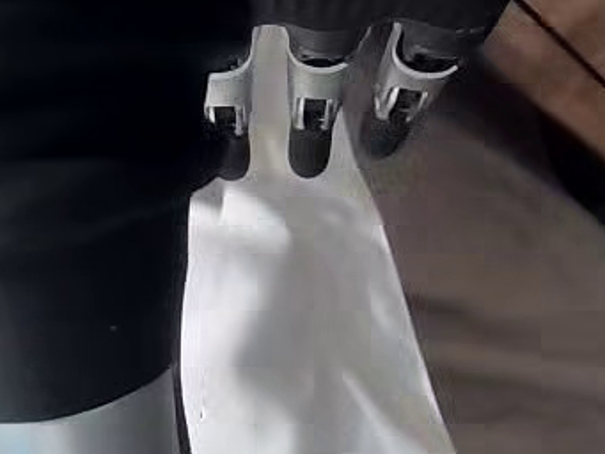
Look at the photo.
The spot at pixel (581, 29) vs the spot at pixel (32, 295): is the first one farther from the camera?
A: Yes
B: No
A

Depth of the spot at pixel (534, 27) from the viewer?
A: 61.4 centimetres
B: 42.6 centimetres
B

Based on this photo, what's the distance between the spot at pixel (291, 6) and the spot at pixel (534, 27)?
A: 22.4 centimetres
B: 7.4 centimetres
C: 12.9 centimetres
D: 39.0 centimetres
D

Which of these is closer to the viewer: the spot at pixel (589, 105) or the spot at pixel (243, 38)?
A: the spot at pixel (589, 105)
B: the spot at pixel (243, 38)
B

Need depth of the spot at pixel (291, 6) from the camera.
A: 18.9 centimetres
B: 8.9 centimetres
C: 13.0 centimetres
B

